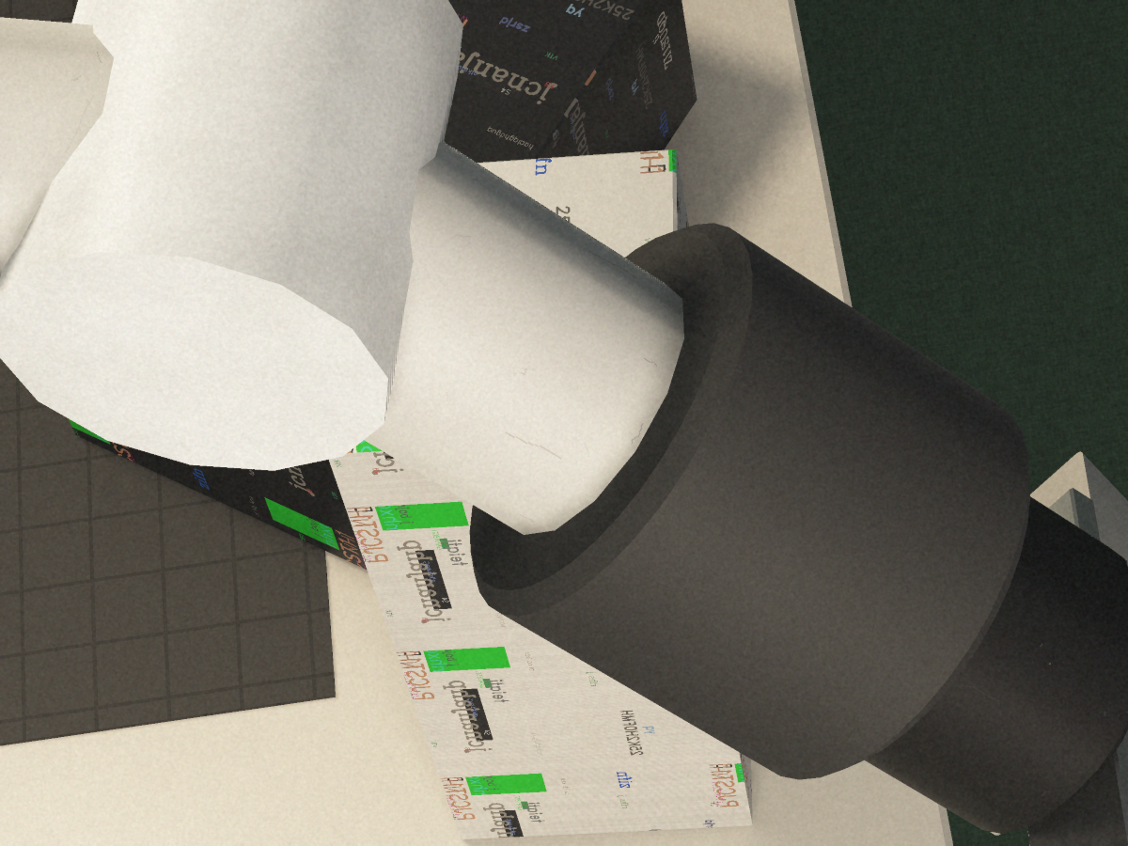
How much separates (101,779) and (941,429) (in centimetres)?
41.4

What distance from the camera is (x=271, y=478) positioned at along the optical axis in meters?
0.94

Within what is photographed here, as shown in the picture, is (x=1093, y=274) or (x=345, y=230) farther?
(x=1093, y=274)

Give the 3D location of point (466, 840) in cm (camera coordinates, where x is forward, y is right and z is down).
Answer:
(91.0, -2.5, 10.6)

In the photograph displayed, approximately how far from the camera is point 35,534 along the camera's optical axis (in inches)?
38.27

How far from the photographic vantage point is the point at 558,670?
831 millimetres

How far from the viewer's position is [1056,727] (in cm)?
58.5

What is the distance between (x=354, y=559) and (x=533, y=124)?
124 millimetres

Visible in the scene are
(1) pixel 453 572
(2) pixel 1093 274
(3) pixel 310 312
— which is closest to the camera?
(3) pixel 310 312

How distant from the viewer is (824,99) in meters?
2.15

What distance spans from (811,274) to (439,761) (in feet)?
0.64

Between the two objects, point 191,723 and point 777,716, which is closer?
point 777,716

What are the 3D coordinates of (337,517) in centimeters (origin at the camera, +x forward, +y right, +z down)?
(93.3, -5.9, 2.4)

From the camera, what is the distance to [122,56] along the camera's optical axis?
53.1cm

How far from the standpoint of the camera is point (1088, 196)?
2.09 m

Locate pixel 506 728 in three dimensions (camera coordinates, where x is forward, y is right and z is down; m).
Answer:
(0.856, -0.014, 0.073)

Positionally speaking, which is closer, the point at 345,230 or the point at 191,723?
the point at 345,230

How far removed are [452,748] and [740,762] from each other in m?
0.07

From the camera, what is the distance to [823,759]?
57.9 centimetres

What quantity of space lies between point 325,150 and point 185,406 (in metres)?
0.05

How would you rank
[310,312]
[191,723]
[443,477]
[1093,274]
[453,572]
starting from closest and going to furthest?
[310,312], [443,477], [453,572], [191,723], [1093,274]

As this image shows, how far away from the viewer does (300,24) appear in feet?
1.74

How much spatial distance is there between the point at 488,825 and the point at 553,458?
362mm
